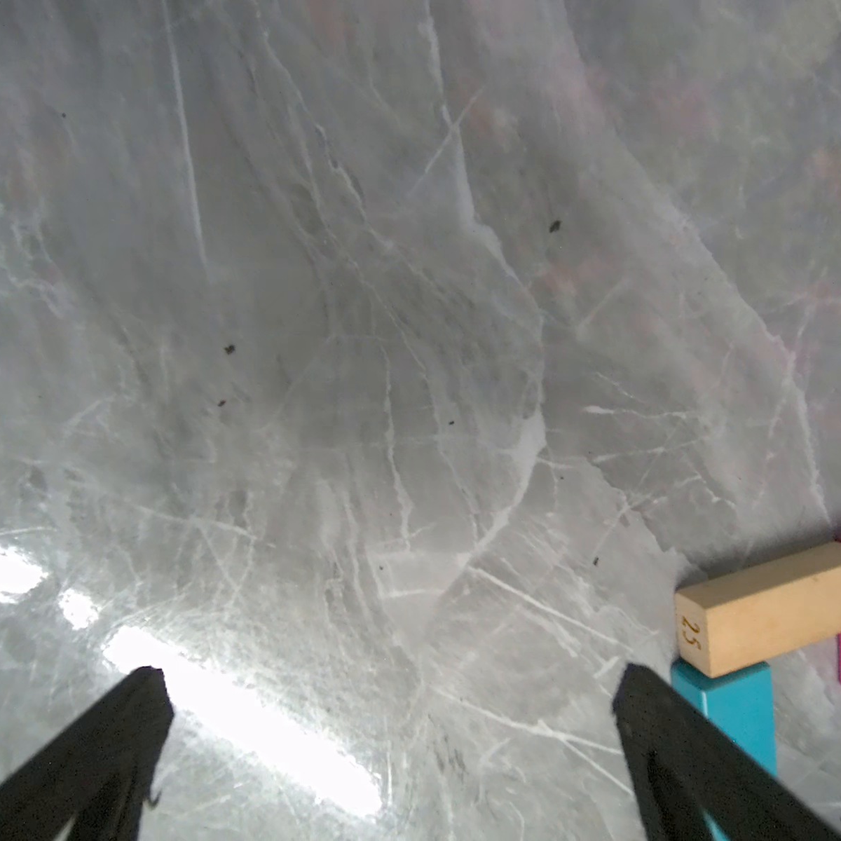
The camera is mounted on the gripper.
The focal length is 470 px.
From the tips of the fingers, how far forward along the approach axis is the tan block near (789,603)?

2.3 inches or so.

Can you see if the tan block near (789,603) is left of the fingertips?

nope

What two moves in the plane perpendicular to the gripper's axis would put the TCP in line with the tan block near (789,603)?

Go 5.4 inches right and 1.6 inches down.

